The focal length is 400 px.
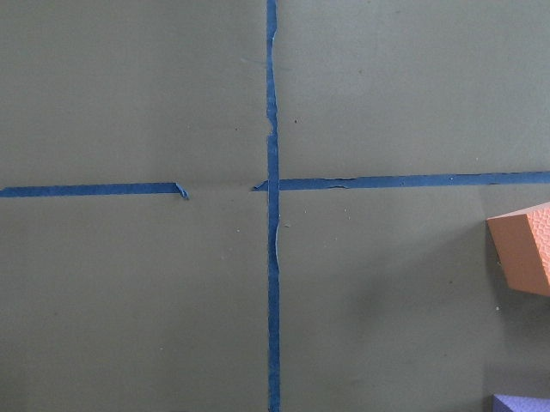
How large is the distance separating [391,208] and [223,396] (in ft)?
0.718

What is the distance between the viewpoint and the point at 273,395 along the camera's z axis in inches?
13.39

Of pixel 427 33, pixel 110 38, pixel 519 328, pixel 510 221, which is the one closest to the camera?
pixel 510 221

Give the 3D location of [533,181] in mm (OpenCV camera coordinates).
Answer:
(219, -20, 338)

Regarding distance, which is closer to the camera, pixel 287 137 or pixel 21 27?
pixel 287 137

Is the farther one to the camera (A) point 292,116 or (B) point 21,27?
(B) point 21,27

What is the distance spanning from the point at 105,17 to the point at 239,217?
235 mm

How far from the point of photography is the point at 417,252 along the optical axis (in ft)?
1.119

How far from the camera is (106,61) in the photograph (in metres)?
0.379

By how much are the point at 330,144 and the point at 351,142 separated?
1.8 cm

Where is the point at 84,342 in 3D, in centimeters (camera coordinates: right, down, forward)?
(-17.2, 12.5, 35.7)

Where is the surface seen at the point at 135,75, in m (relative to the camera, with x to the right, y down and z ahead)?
(-0.133, -0.123, 0.375)

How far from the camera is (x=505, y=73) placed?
0.348m

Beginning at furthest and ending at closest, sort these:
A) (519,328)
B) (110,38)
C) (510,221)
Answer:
(110,38) → (519,328) → (510,221)

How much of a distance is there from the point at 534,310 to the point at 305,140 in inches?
9.43

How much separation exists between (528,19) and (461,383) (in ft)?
1.056

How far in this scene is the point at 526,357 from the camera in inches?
12.85

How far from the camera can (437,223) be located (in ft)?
1.121

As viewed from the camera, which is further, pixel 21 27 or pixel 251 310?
pixel 21 27

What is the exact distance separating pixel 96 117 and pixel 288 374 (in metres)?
0.293

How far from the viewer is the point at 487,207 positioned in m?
0.339

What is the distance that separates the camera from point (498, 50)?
1.150ft

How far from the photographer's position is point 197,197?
14.20 inches
